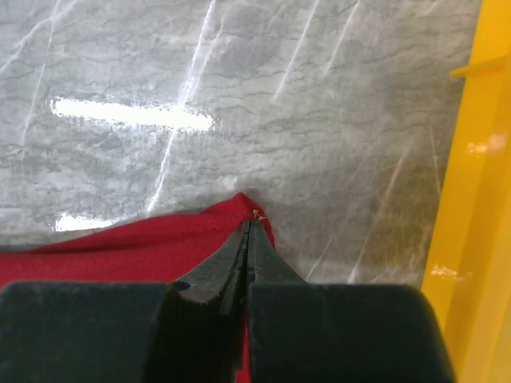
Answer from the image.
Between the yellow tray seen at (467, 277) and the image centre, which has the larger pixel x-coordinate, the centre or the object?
The object.
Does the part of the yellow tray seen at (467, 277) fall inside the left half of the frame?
No.
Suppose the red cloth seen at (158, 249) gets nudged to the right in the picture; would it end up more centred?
Yes.
